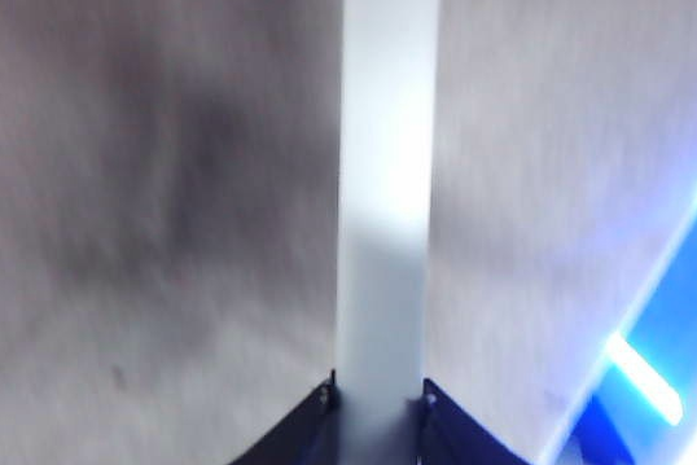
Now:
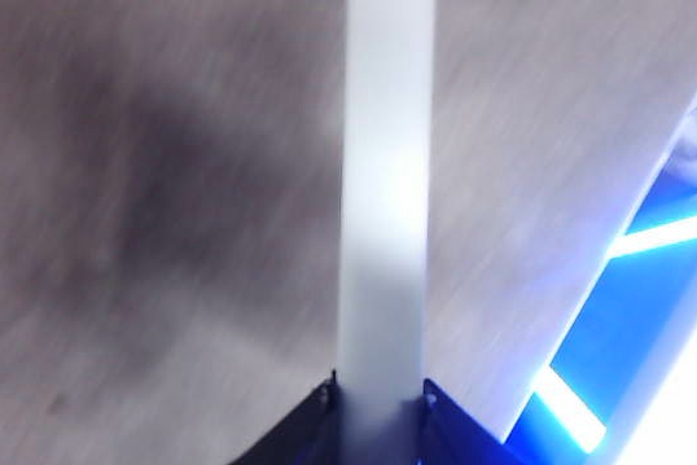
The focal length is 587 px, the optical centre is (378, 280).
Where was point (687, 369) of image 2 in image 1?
out of view
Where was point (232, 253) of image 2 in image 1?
[283, 217]
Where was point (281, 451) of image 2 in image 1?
on the gripper
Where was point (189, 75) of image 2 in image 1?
[230, 28]
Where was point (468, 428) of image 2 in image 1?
on the gripper
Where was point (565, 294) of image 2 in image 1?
[647, 249]
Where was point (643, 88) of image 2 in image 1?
out of view
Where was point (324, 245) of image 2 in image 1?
hidden
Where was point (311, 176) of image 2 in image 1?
hidden
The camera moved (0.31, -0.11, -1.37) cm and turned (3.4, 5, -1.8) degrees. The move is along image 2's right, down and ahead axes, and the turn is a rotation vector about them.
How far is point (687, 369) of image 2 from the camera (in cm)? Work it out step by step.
Match in image 1: out of view, so can't triangulate
Estimated depth ≈ 22.6 cm
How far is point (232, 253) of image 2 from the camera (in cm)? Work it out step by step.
Match in image 1: (283, 217)
Lens distortion: small
Corrected for the turn = (283, 217) rotated by (-3.4, -5, 1.8) degrees = (232, 247)
Shift in y = 247 − 253 = -6 px, too small to triangulate
Estimated depth ≈ 21.6 cm
